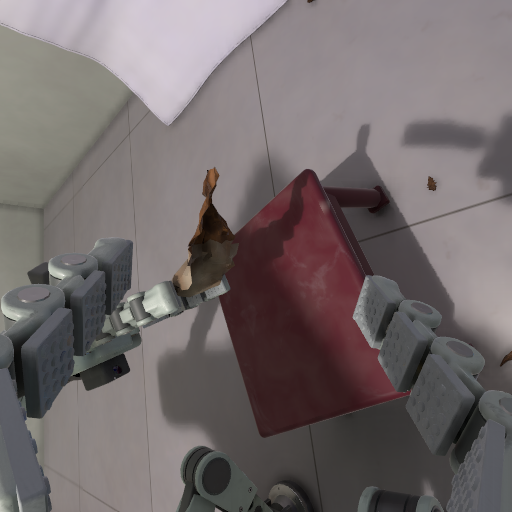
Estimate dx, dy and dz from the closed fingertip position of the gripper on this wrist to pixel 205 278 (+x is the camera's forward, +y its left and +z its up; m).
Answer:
(0.173, 0.043, -0.007)

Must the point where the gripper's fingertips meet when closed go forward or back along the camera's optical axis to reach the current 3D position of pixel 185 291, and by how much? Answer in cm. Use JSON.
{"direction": "forward", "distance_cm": 18.3}

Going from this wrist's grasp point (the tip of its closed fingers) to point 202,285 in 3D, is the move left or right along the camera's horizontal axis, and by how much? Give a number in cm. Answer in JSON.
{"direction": "left", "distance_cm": 4.7}

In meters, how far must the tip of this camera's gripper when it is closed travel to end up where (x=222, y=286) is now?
0.190

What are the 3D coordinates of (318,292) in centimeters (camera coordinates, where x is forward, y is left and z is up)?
(38.6, -6.8, -4.0)

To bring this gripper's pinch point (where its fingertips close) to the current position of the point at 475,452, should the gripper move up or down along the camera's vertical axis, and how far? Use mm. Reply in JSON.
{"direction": "down", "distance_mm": 31}

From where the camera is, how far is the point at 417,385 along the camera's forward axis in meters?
0.111

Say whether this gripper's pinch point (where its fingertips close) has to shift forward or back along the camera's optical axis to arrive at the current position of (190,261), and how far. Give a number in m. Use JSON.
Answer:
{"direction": "forward", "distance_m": 0.120}

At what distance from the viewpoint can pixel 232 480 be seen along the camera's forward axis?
1.725 ft

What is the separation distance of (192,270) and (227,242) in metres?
0.039

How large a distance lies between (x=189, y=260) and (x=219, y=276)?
2.51 inches

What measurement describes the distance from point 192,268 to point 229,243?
39 millimetres

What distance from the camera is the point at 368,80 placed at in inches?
21.99

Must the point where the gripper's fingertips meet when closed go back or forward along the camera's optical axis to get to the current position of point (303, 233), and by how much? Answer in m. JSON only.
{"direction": "forward", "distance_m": 0.257}

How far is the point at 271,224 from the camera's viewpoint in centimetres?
44.4

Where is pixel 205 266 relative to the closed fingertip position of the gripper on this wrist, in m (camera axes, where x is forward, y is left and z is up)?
(0.164, 0.042, 0.005)

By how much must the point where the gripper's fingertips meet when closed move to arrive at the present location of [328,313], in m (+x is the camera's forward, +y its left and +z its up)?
(0.226, -0.079, -0.047)

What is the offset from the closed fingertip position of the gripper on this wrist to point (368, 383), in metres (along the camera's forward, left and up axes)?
(0.189, -0.110, -0.108)

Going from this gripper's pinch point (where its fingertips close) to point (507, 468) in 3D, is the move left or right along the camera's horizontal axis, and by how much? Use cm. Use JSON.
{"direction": "right", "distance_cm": 5.4}

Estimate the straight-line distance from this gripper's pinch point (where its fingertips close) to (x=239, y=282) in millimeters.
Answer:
334
